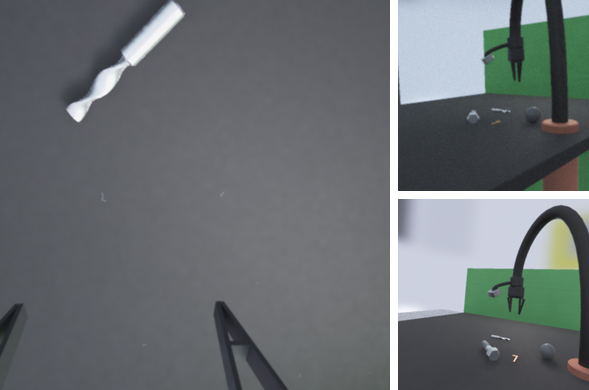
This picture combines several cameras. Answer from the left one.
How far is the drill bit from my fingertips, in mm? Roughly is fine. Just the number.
120
